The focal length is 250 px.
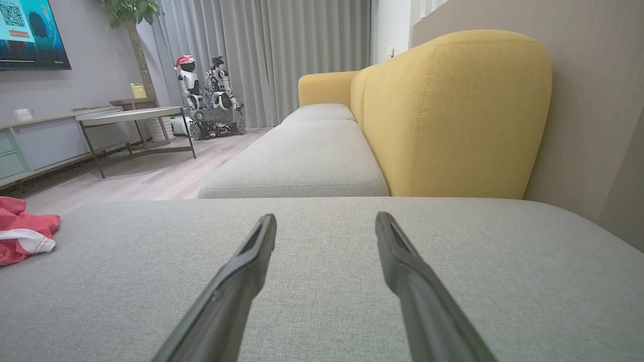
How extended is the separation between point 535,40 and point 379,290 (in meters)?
0.608

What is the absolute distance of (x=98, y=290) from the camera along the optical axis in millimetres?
285

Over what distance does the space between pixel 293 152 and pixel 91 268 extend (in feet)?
2.045

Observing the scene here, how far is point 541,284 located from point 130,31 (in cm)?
402.1

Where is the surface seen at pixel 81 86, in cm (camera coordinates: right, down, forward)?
(-240.9, -115.3, 235.6)

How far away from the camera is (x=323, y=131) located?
1185mm

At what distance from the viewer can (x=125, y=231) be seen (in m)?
0.409

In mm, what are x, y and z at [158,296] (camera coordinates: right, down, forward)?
(-184, 107, 273)

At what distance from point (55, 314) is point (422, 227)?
46.7 centimetres

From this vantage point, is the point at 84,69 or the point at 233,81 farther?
the point at 233,81

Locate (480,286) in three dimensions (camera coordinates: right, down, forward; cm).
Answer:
(17.0, 9.1, 26.1)

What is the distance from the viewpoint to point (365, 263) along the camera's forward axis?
298mm

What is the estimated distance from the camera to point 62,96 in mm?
2175

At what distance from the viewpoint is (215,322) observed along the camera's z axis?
6.2cm

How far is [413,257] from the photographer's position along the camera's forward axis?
8.1cm

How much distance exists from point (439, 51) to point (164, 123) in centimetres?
342.5

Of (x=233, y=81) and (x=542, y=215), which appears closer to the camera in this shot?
(x=542, y=215)

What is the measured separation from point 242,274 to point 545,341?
0.270 meters

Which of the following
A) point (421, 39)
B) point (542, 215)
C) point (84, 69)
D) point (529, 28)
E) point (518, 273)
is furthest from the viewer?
point (84, 69)

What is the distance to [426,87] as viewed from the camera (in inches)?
20.77

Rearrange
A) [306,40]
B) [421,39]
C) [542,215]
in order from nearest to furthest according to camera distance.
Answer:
[542,215] < [421,39] < [306,40]

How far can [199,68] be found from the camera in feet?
11.555

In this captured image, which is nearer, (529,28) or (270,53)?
(529,28)
